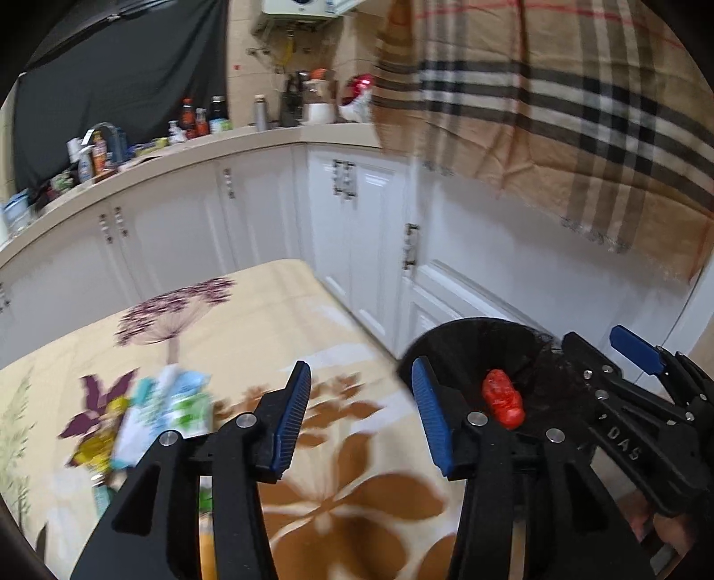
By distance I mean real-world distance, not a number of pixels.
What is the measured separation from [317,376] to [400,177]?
1.733 feet

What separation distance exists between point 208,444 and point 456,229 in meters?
0.533

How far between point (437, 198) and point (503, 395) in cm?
39.0

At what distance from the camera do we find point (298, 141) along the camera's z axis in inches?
34.99

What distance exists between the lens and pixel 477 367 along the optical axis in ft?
1.246

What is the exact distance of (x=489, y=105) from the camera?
28.4cm

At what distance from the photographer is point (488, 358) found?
1.247ft

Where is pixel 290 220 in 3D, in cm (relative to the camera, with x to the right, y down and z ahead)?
(-29.2, -32.5, 107.1)

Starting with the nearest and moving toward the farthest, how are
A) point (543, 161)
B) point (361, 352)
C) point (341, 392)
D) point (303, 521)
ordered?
point (303, 521)
point (341, 392)
point (361, 352)
point (543, 161)

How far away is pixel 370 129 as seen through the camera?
1.837 feet

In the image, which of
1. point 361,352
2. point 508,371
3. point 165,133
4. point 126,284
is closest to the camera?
point 361,352

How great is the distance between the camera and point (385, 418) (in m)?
0.176

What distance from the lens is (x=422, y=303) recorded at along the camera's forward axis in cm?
68.2

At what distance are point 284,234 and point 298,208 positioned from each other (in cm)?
12.6

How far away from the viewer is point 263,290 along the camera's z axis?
0.298m

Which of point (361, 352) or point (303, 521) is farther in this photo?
point (361, 352)

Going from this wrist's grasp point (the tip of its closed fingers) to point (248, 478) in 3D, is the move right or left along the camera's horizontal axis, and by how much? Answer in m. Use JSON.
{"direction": "left", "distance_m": 0.028}

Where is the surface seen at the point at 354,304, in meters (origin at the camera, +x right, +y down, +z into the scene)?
(-0.026, 0.019, 1.043)

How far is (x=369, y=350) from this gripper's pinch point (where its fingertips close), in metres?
0.096

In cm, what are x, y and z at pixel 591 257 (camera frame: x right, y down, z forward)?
(33.5, -6.1, 28.9)

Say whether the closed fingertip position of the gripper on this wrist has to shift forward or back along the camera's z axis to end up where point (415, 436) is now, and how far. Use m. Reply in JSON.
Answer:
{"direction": "forward", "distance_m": 0.033}

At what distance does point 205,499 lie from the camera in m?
0.110

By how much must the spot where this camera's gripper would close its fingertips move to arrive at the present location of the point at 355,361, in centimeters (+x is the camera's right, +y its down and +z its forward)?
(-0.4, 1.5, 8.7)

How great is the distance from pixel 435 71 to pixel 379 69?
0.106 meters

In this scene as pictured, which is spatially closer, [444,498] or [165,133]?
[444,498]

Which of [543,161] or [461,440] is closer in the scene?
[461,440]

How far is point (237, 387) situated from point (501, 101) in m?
0.451
